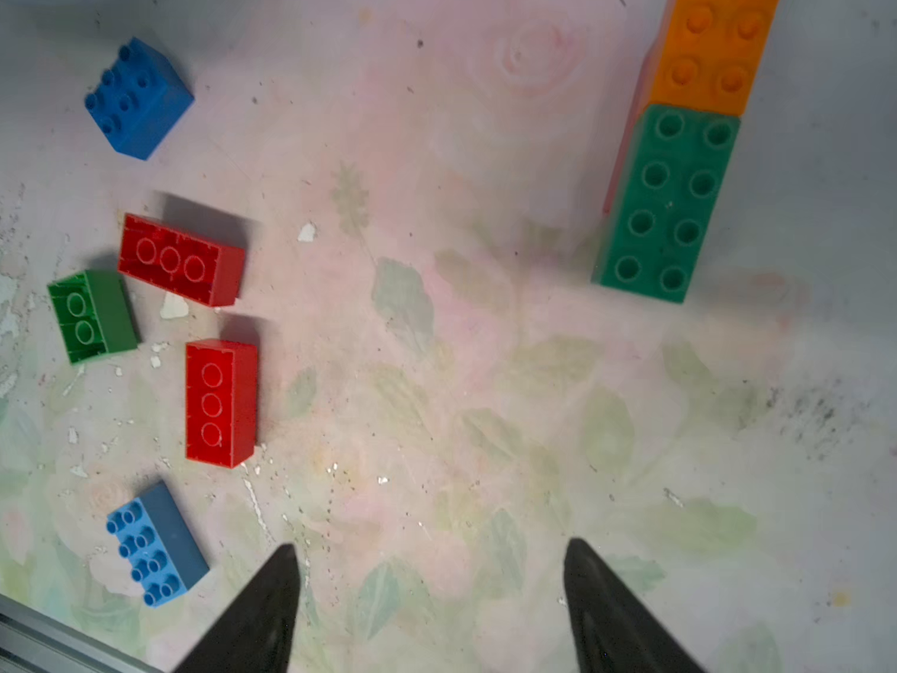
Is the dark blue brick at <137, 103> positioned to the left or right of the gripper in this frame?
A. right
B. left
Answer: B.
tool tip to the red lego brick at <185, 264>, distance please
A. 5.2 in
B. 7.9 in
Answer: B.
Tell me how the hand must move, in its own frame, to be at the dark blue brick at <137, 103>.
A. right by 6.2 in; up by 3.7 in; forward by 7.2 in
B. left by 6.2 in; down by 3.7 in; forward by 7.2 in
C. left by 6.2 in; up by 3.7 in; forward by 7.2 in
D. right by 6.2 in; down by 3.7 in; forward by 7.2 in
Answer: C.
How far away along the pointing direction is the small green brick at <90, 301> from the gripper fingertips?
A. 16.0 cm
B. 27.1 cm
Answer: A.
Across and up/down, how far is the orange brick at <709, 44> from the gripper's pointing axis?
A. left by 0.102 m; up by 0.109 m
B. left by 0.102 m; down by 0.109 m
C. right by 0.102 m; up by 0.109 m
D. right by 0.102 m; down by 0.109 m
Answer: C.
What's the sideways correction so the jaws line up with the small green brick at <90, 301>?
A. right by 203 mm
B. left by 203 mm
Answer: B.
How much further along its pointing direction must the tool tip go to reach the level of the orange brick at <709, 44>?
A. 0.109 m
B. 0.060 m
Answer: A.
